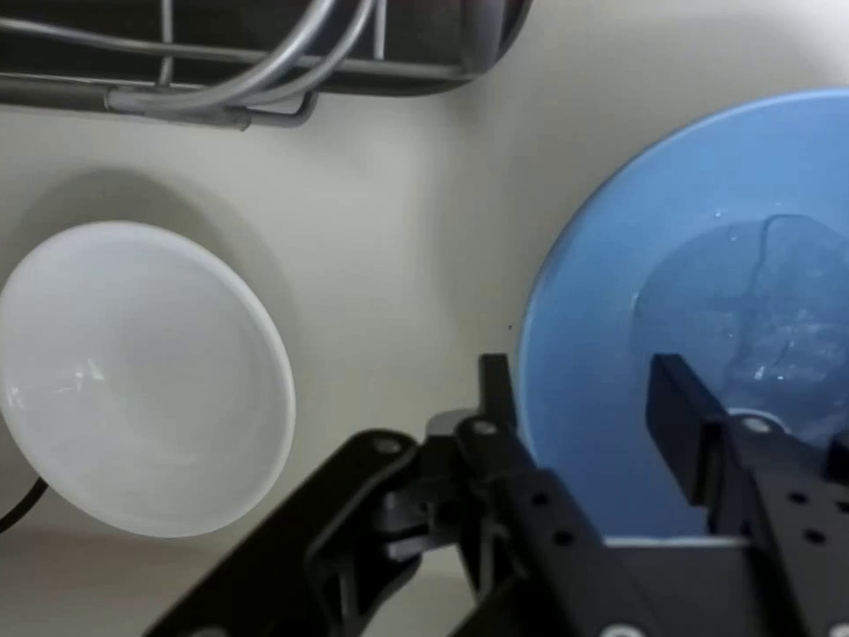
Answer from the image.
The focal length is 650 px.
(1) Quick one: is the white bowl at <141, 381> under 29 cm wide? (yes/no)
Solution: Yes
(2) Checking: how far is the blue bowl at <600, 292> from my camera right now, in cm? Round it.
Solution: Somewhere near 22 cm.
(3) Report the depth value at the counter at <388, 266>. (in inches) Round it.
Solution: I'd estimate 11 in.
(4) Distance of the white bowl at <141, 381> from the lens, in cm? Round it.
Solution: Around 30 cm.
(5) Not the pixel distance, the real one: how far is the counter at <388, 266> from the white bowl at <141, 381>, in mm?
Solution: I get 131 mm.
